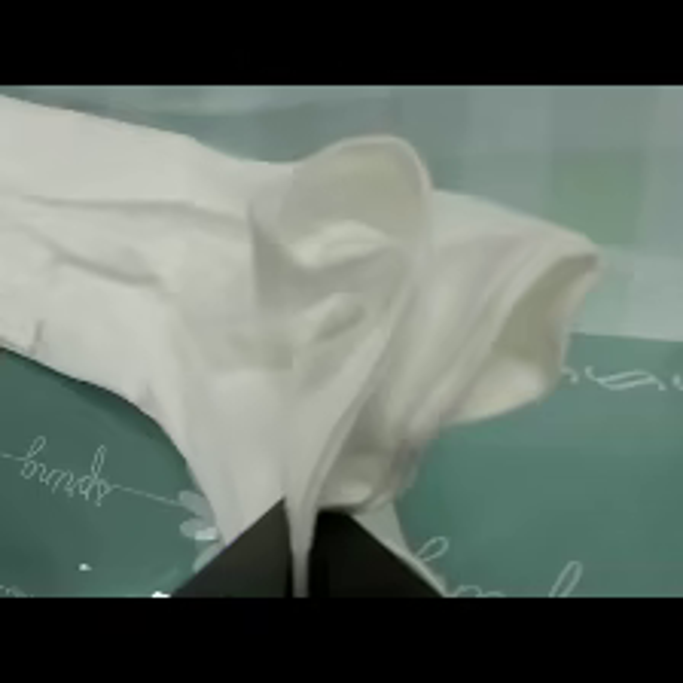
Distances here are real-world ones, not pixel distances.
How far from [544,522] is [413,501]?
0.217ft

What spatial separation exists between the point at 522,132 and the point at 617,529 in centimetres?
18.6

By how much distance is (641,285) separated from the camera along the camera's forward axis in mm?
302

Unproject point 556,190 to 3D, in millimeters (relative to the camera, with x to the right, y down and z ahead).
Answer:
(117, -85, 314)

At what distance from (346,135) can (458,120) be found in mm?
61

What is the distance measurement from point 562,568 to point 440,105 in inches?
9.04

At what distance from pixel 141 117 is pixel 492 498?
1.024 ft

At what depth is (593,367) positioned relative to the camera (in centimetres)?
31.7

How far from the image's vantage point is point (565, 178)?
31.1 cm

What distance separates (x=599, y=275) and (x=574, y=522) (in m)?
0.115

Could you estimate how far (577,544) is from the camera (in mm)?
330

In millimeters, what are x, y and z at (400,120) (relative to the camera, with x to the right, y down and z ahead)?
(52, -129, 348)

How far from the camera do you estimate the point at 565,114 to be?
307 millimetres

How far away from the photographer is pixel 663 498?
30.9 centimetres

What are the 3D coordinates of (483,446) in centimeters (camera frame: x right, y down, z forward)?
(9.3, 3.4, 34.9)

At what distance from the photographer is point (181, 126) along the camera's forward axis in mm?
425

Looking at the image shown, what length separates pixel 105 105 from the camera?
1.493ft

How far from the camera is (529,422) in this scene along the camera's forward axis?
336mm
